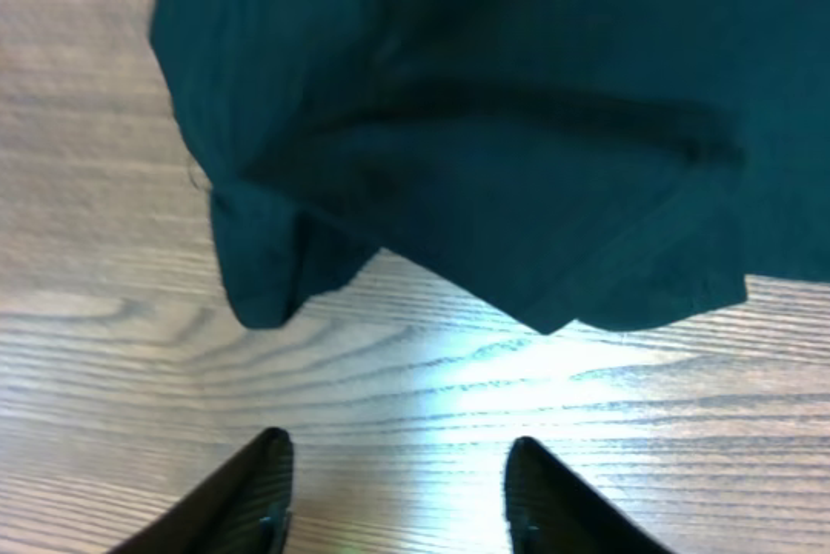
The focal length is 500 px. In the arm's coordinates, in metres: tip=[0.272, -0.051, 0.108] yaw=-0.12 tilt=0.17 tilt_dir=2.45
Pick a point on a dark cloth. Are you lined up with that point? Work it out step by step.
Dark cloth: pixel (604, 154)
Spot straight below the gripper: (443, 262)
Error right in the image ≈ 0.056 m
Error up in the image ≈ 0.044 m
Image right, in the arm's axes = (cos(yaw), sin(yaw)) = (cos(-0.12), sin(-0.12)) = (0.993, -0.120)
Image up, in the arm's axes = (-sin(yaw), cos(yaw)) = (0.120, 0.993)
Move = error right × image right + error up × image up = 0.056 × (0.993, -0.120) + 0.044 × (0.120, 0.993) = (0.061, 0.037) m
Goal = tip + move = (0.272, -0.051) + (0.061, 0.037) = (0.333, -0.014) m
Length of the move = √(0.061² + 0.037²) = 0.071 m
Lined up (within 0.02 m)? 0.071 ≥ 0.02, so no
